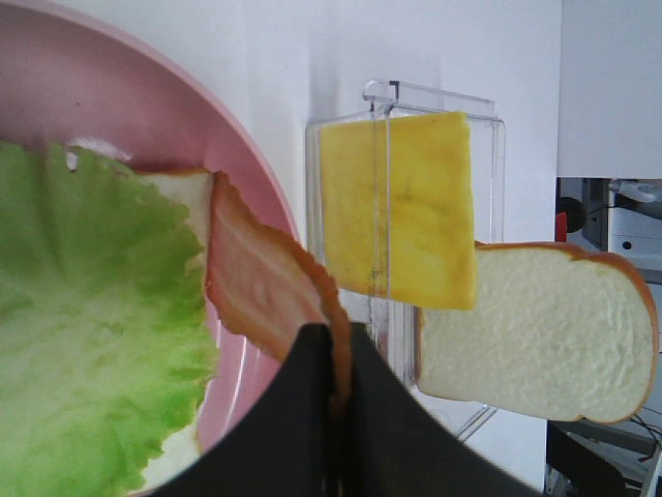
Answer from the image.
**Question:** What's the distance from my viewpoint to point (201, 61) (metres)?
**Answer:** 0.20 metres

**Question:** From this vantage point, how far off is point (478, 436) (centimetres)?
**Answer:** 45 centimetres

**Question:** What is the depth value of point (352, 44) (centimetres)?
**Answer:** 28 centimetres

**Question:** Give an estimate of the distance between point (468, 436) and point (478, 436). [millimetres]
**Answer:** 154 millimetres

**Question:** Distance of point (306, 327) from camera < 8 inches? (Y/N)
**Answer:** Y

